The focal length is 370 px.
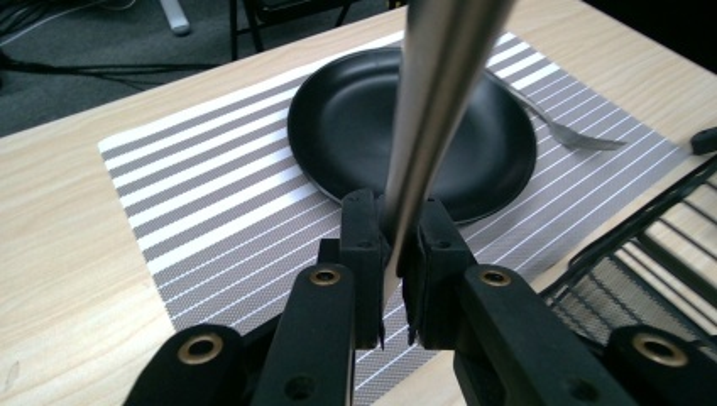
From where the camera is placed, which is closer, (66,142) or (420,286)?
(420,286)

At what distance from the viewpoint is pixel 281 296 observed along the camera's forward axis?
252 millimetres

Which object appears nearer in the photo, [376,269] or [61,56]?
[376,269]

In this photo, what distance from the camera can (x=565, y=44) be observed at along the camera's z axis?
43.5 centimetres

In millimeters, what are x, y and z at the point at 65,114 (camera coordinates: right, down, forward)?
(-969, -294, 1201)

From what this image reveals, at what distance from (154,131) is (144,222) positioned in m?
0.098

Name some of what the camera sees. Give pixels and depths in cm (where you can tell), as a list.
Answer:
- black plate [339,127]: 33.0 cm
- steel knife [432,102]

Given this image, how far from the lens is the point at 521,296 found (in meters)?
0.067

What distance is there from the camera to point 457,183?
0.302 metres

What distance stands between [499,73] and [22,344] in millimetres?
463

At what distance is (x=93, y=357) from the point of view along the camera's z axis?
0.227 metres

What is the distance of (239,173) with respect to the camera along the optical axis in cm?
31.0

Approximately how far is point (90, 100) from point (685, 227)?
5.116ft

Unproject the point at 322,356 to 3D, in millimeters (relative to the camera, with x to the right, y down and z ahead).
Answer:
(-5, 22, 53)

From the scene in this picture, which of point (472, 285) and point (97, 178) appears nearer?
point (472, 285)

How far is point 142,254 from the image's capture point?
26.5 cm

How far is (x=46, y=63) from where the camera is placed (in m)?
1.334

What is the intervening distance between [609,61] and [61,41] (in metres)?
1.803
